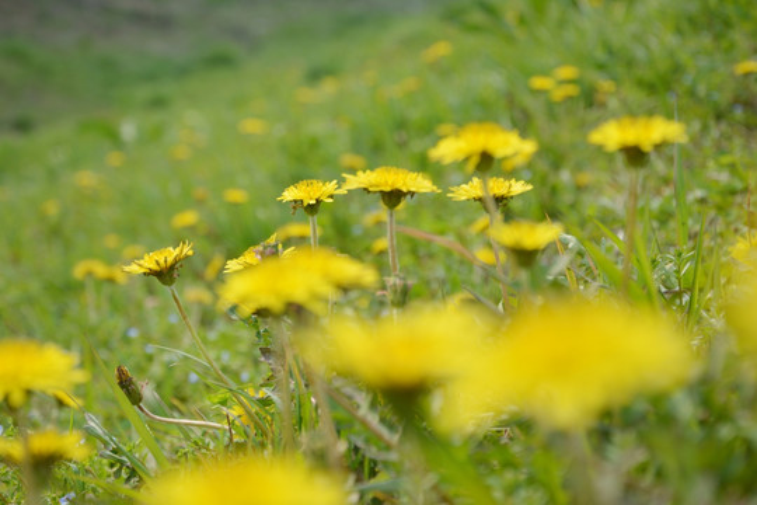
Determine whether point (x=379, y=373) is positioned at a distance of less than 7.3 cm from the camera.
no
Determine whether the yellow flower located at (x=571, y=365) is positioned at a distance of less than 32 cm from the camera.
yes
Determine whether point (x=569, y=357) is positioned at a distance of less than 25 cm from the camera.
yes
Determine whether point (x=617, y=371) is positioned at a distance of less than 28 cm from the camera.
yes
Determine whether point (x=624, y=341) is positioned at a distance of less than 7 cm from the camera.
no
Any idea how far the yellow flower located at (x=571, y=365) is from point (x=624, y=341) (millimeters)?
10 mm
